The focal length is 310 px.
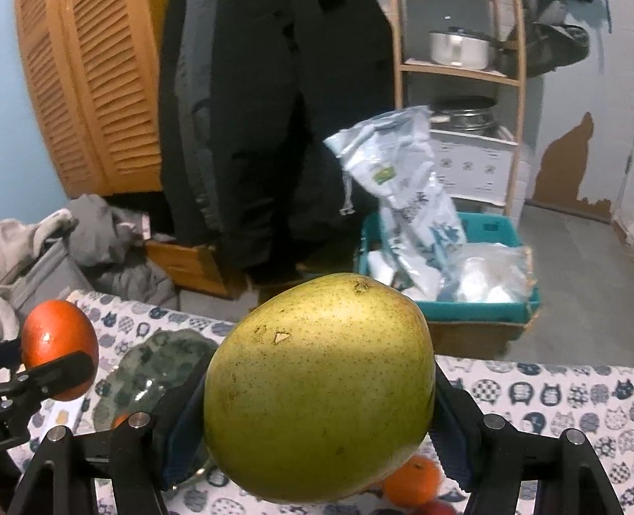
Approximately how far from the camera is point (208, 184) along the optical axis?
0.611 metres

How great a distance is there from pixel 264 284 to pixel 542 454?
92.8 cm

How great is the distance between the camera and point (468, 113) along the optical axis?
66.6 centimetres

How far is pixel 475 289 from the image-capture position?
51.0 centimetres

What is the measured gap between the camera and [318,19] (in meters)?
0.468

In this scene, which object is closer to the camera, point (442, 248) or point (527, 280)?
point (527, 280)

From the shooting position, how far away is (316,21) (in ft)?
1.532

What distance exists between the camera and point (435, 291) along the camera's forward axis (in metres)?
0.547

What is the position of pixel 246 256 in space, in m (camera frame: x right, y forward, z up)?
(-0.154, 0.665, 0.002)

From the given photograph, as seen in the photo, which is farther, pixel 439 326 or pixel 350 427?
pixel 439 326

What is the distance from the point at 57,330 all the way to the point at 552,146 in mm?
1779

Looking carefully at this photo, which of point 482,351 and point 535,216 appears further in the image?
point 535,216

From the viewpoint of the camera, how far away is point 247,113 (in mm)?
501

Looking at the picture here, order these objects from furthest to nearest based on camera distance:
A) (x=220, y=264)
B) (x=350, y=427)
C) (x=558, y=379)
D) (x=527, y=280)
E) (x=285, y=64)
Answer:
1. (x=220, y=264)
2. (x=285, y=64)
3. (x=527, y=280)
4. (x=558, y=379)
5. (x=350, y=427)

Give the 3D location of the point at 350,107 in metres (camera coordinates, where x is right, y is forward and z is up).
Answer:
(0.064, 0.549, 0.291)

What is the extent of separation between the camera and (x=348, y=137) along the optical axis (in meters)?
0.484

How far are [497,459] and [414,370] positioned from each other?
35mm

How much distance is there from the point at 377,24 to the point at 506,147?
1.476 feet

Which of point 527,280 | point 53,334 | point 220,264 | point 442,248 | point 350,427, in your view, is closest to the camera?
point 350,427

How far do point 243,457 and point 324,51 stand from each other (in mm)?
610

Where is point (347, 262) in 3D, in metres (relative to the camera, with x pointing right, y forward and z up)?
(0.091, 0.916, -0.013)

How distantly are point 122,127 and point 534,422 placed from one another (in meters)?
1.102

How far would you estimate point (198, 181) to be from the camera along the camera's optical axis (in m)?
0.629
